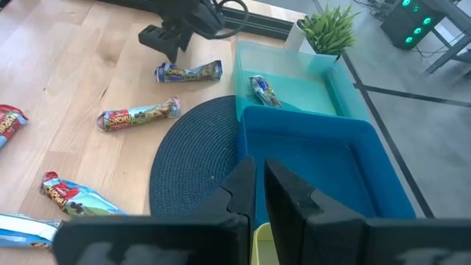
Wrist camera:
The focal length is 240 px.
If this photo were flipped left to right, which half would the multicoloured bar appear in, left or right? right
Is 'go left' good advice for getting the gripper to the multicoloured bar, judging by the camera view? yes
